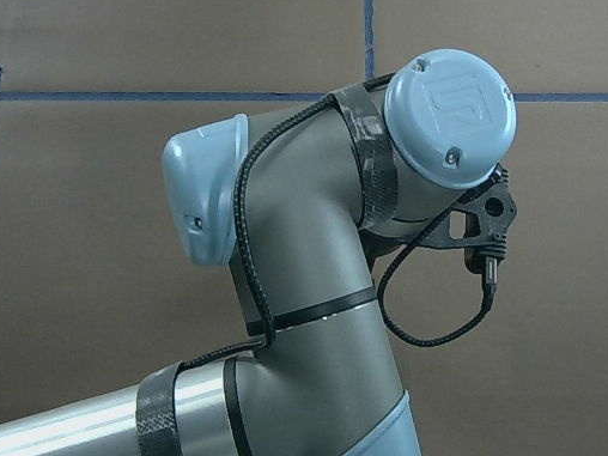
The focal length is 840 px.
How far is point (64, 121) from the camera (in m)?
0.89
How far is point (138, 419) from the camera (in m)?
0.44
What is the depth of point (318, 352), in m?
0.44
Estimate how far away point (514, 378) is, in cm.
79.5
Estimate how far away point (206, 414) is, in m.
0.44
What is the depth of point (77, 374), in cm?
79.1
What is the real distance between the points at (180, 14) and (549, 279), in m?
0.49
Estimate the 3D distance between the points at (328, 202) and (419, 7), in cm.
53.7
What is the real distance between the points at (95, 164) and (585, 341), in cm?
52.5
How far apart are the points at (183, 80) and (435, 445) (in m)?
0.46
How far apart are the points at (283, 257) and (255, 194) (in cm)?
3.6
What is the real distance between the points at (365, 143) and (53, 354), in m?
0.49
